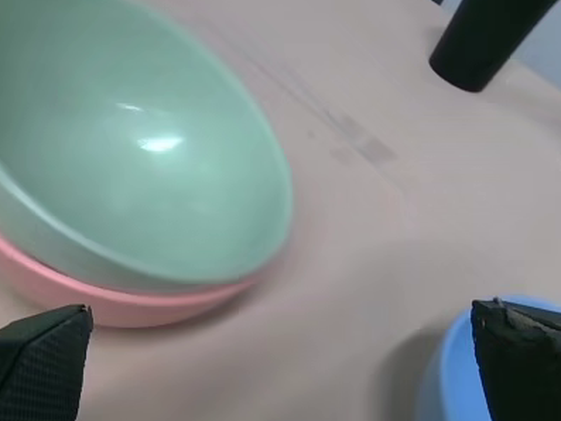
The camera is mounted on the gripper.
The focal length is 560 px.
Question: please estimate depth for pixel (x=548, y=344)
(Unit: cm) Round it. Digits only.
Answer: 8

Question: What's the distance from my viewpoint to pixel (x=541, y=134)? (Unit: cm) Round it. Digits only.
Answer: 56

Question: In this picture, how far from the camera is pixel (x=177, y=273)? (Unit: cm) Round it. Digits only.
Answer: 18

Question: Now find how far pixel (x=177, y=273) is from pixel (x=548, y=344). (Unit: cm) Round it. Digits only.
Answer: 12

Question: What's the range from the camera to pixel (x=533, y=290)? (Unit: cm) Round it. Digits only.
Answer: 36

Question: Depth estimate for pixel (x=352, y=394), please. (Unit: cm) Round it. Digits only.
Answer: 24

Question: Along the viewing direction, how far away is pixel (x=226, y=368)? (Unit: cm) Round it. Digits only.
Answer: 22

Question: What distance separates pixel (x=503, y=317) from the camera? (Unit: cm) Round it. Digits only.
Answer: 9

